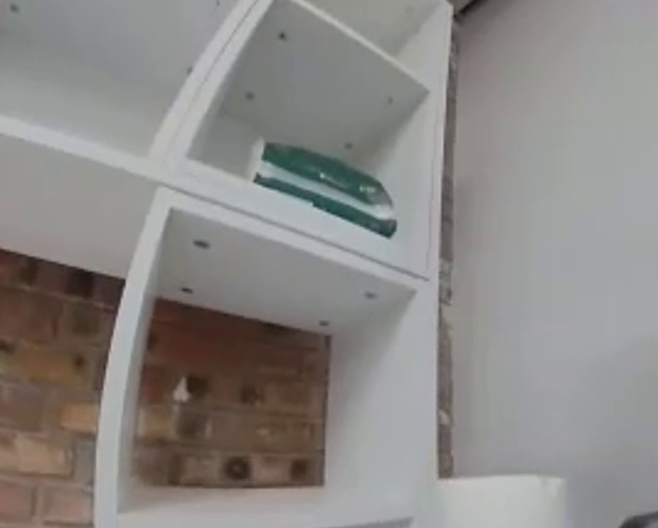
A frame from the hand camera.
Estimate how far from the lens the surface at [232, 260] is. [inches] 16.2in
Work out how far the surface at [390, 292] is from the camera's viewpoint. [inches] 17.2in
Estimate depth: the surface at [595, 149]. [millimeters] 635mm
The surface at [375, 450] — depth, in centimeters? 42.0cm
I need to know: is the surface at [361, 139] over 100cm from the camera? No
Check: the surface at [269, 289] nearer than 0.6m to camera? Yes
